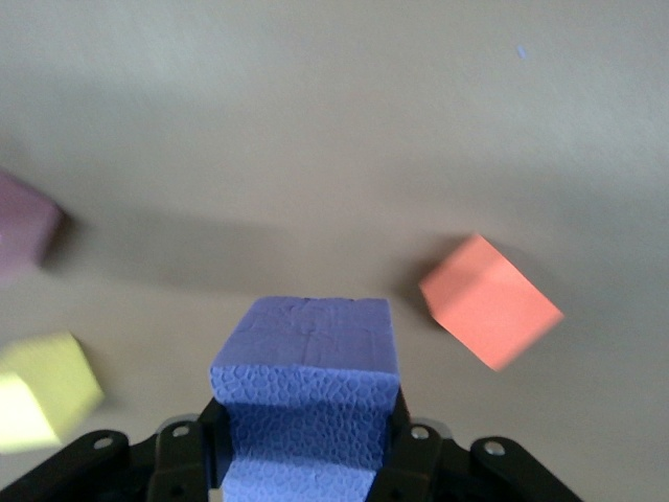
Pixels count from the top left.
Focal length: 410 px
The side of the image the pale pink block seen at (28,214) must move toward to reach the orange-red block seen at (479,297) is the right.
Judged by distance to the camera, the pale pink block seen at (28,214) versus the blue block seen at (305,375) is farther.
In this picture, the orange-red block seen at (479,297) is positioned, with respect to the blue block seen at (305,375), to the right.
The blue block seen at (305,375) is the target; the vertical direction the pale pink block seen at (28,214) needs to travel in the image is down.
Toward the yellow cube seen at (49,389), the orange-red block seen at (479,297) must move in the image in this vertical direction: down.
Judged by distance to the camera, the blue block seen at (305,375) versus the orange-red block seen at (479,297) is closer.
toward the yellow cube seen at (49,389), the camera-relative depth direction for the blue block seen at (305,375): farther
